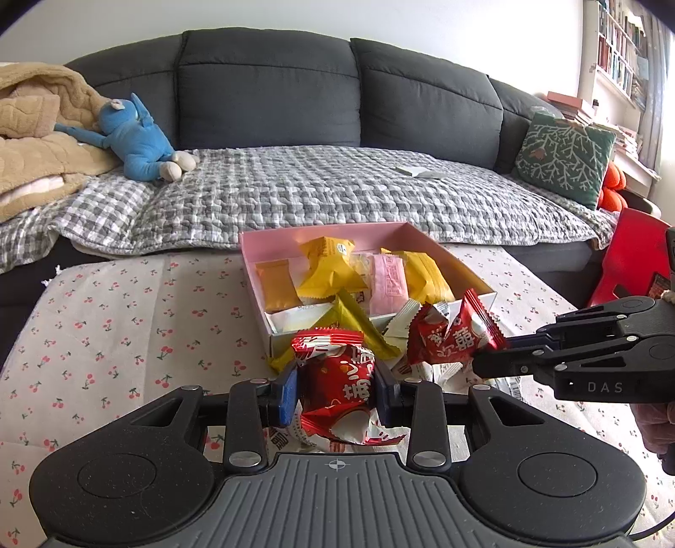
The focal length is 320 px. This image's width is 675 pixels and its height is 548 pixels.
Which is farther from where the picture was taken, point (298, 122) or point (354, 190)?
point (298, 122)

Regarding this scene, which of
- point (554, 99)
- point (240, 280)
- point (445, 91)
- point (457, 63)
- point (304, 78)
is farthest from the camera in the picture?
point (554, 99)

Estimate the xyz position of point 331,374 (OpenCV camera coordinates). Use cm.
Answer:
(-0.3, 3.3, 12.3)

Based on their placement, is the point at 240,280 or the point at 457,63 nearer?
the point at 240,280

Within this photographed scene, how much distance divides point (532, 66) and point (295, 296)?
179.8 centimetres

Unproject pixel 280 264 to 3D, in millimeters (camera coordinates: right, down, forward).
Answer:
(-73, -34, 393)

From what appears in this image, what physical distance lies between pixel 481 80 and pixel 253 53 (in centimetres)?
88.3

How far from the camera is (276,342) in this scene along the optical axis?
0.237m

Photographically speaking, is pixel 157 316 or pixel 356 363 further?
pixel 157 316

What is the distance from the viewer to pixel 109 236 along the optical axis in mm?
380

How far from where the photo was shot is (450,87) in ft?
2.987

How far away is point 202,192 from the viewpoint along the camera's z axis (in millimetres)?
470

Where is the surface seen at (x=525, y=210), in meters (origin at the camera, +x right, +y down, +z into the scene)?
(0.423, -0.182, 0.605)

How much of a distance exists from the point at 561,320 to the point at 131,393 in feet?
1.165

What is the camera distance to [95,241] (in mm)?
363

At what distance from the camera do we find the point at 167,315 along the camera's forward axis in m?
0.307

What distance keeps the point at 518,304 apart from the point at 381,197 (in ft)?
0.906

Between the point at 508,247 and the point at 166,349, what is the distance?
0.620 m

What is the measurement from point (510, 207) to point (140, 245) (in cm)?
70.0

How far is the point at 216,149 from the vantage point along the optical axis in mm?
717

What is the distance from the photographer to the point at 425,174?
590 millimetres

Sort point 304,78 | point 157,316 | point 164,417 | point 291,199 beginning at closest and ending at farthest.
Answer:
1. point 164,417
2. point 157,316
3. point 291,199
4. point 304,78

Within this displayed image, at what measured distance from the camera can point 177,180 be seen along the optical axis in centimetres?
54.9
